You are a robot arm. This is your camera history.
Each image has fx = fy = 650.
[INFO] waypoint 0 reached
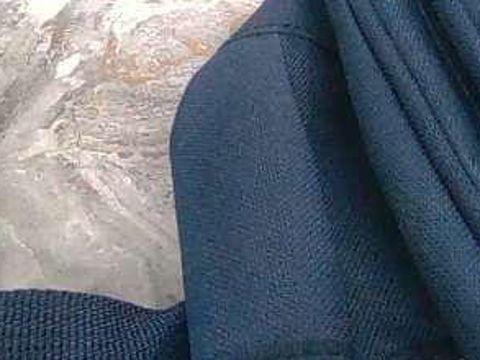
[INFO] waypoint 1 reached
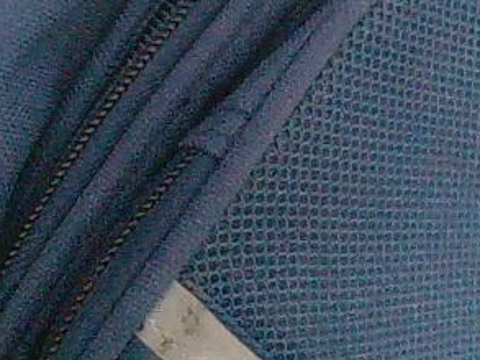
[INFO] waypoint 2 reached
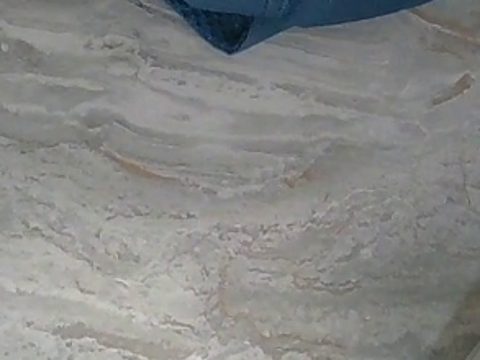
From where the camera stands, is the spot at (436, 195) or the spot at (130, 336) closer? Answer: spot at (130, 336)
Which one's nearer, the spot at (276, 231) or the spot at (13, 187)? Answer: spot at (13, 187)
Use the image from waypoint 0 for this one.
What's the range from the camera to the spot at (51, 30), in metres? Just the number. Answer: 0.216
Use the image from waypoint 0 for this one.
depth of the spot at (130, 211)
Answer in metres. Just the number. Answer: 0.176
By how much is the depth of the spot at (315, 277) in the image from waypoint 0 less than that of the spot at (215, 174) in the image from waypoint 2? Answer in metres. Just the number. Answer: 0.111
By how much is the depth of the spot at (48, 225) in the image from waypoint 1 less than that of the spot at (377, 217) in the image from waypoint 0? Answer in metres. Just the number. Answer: 0.026
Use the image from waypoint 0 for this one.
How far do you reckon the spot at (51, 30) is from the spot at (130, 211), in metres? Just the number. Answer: 0.080
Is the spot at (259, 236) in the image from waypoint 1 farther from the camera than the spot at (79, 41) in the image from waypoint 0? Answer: no
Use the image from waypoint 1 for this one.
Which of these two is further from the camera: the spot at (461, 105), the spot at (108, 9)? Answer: spot at (461, 105)
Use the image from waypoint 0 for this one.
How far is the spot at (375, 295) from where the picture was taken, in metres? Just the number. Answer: 0.122
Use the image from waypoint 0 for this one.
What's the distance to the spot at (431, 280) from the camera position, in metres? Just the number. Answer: 0.116
